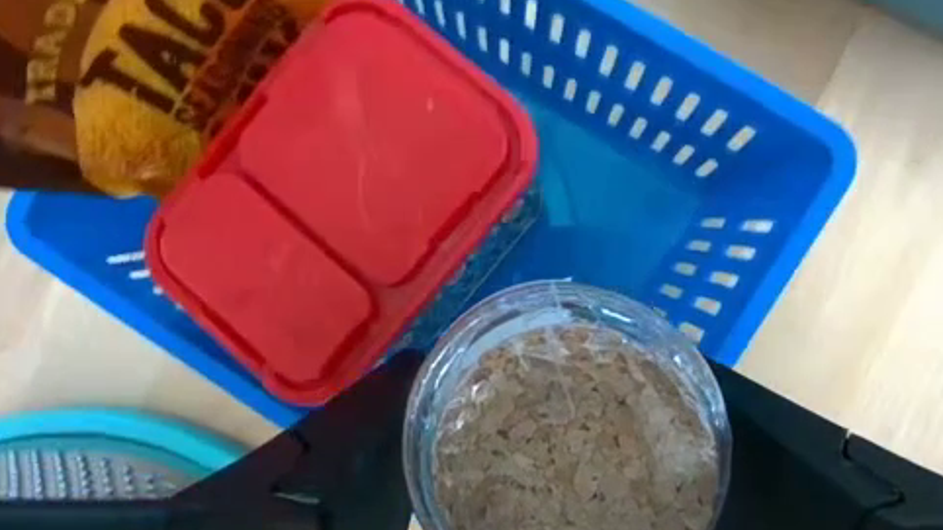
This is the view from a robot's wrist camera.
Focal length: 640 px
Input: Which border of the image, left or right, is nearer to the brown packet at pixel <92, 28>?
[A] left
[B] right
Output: A
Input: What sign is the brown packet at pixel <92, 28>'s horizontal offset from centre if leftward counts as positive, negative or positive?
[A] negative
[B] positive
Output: B
